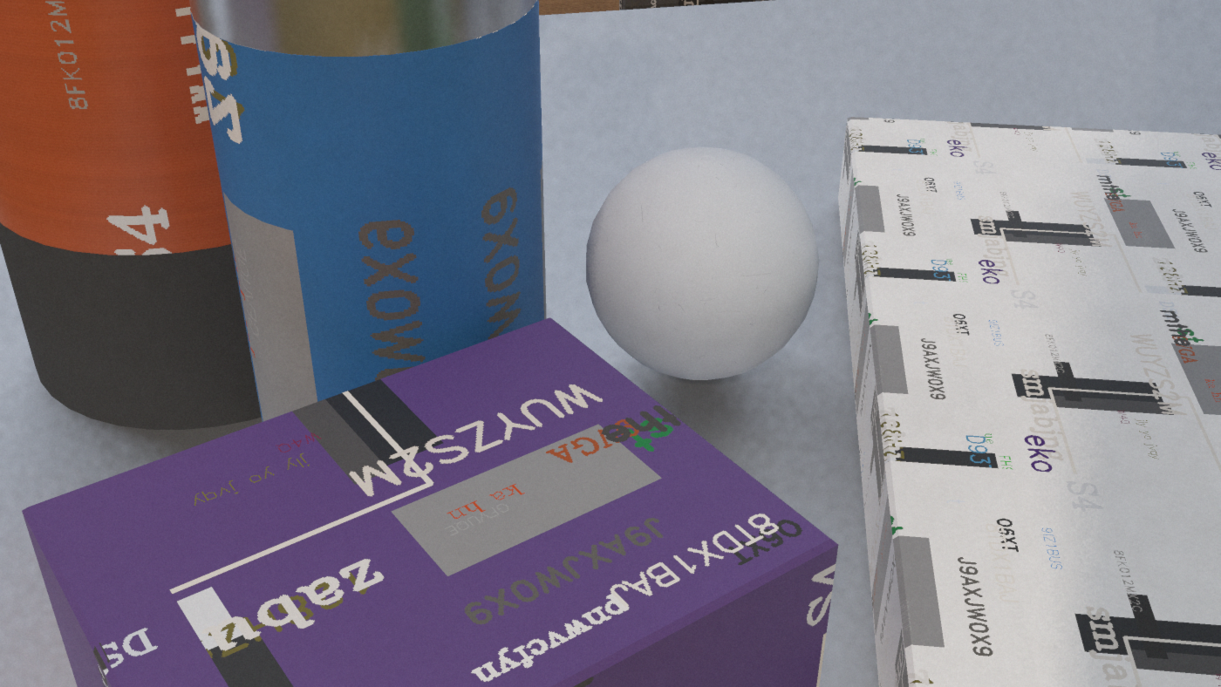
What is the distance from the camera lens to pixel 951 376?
0.767ft

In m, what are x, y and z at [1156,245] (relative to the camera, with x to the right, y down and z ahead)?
(0.116, -0.021, 0.276)

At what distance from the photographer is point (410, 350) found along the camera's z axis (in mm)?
200

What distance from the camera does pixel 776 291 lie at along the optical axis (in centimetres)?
24.9

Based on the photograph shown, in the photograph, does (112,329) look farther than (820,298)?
No

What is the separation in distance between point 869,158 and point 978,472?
12.0 centimetres

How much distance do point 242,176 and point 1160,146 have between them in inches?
9.02

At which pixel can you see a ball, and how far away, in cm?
(702, 263), 24.4 cm

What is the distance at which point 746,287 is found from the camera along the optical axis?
246 mm

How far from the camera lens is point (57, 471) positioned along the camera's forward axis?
0.814 feet

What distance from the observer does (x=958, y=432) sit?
0.721ft

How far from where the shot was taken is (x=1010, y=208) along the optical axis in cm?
28.9

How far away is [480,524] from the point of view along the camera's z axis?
0.542ft

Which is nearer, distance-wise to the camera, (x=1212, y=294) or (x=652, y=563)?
(x=652, y=563)

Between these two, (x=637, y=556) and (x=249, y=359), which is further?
(x=249, y=359)

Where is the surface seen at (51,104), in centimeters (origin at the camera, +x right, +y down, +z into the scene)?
(-9.6, -4.1, 22.2)

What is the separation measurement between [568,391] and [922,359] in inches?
3.16

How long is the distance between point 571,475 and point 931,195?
15.3 centimetres
